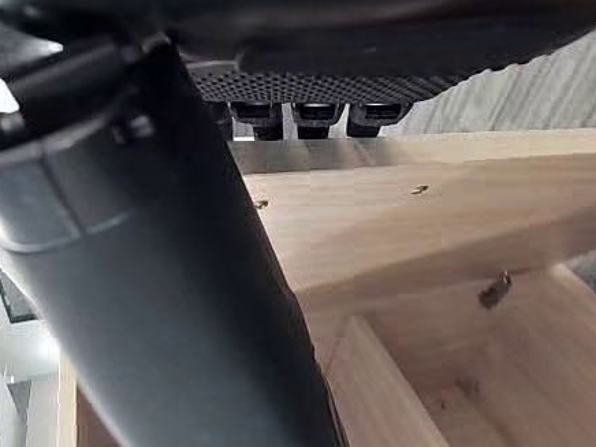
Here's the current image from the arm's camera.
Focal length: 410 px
Tell me: the point at (354,64) or the point at (573,323), which is nearer the camera? Reply in plain English. Answer: From the camera's viewpoint, the closer of the point at (354,64) and the point at (573,323) is the point at (354,64).
depth of the point at (136,436)
Reply in plain English. Answer: In camera coordinates, the point at (136,436) has a depth of 66 mm.
At what distance from the camera does the point at (161,444) appear? Reply in plain English. Answer: The range from the camera to the point at (161,444) is 66 mm.
What's the z-distance of the point at (570,41) from the camera? Reply in plain English. Answer: The point at (570,41) is at a depth of 68 mm.
What's the camera depth reading for the point at (239,197)? Reply in plain English. Answer: In camera coordinates, the point at (239,197) has a depth of 65 mm.
How far is the point at (137,15) from me, looking through this camera? Reply in plain English. Answer: The camera sees the point at (137,15) at a depth of 48 mm.
